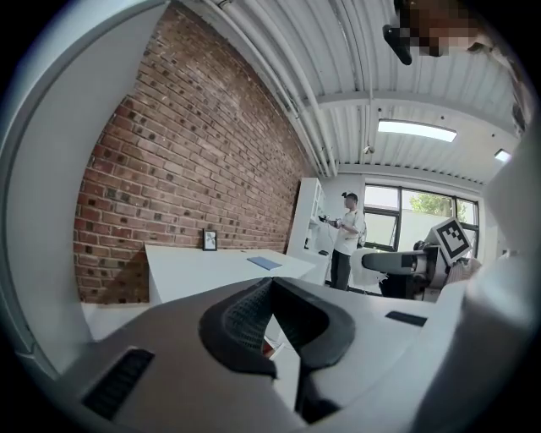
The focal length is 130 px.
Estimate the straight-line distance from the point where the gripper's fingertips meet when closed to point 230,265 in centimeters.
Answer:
67.7

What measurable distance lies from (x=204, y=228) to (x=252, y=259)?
41.0cm

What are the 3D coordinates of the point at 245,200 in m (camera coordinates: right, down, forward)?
(-0.228, -0.157, 1.167)

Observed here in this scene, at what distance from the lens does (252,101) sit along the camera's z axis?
986mm

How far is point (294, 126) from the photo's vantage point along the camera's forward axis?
65.84 inches

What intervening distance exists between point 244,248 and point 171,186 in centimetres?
85.0

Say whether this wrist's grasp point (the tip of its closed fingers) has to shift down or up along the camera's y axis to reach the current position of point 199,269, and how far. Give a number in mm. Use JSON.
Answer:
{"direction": "down", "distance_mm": 189}

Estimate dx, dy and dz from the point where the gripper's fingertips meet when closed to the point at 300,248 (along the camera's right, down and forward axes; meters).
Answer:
(0.440, 0.398, 1.731)

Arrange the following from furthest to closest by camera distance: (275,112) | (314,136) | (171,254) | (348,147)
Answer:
(348,147)
(314,136)
(275,112)
(171,254)

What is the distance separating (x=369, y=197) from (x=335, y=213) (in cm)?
104.0

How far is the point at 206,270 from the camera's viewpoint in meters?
0.550

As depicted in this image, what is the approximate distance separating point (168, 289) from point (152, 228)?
466mm

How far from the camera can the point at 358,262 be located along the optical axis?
180 millimetres

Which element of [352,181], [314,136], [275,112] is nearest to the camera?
[275,112]

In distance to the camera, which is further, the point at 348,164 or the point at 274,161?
the point at 348,164

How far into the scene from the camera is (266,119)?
1.200 meters

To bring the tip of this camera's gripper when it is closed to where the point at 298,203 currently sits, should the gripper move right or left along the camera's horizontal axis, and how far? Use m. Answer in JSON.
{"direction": "right", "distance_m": 0.438}

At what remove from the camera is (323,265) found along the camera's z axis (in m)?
1.643

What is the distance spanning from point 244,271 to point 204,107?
3.647 ft

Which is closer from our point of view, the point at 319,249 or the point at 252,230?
the point at 252,230

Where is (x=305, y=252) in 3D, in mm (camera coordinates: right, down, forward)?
(517, 508, 1804)

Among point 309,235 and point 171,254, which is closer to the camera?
point 171,254

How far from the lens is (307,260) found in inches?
69.57

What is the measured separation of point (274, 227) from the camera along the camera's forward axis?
1646 millimetres

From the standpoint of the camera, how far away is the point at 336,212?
9.044 ft

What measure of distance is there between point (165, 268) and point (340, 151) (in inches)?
125.98

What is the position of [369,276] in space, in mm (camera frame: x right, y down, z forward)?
(160, 94, 165)
